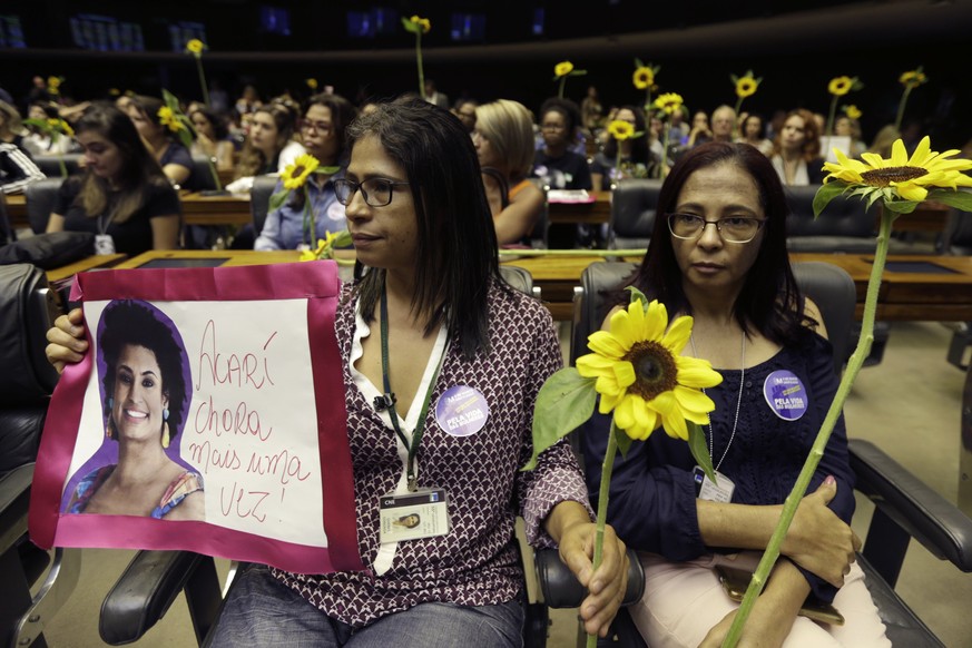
the green lanyard at <390, 398> depth value ... 38 inches
d(the patterned pink and black blouse at <453, 470>, the green lanyard at <390, 398>) ... 5 inches
point <631, 519> depth value ... 39 inches
the black-framed eyeglasses at <722, 226> camera depth ... 41 inches
